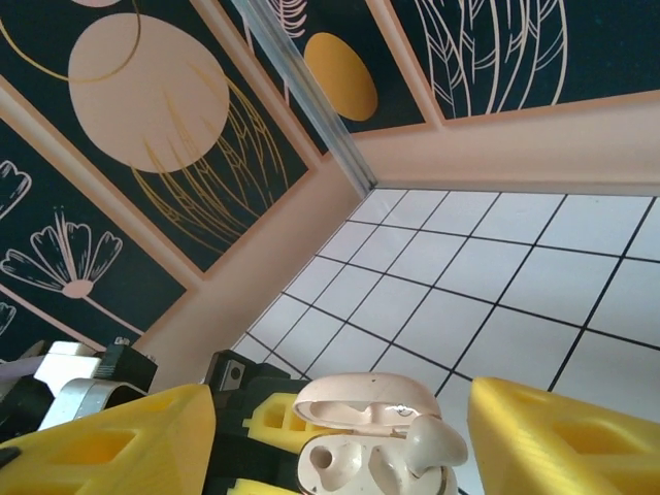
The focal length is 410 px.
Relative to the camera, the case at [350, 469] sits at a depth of 5 inches.
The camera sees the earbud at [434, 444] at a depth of 4 inches.
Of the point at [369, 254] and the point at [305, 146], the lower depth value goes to the point at [369, 254].
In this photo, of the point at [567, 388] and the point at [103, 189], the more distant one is the point at [103, 189].
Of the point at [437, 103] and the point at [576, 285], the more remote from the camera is the point at [437, 103].
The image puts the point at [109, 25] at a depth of 25 inches.
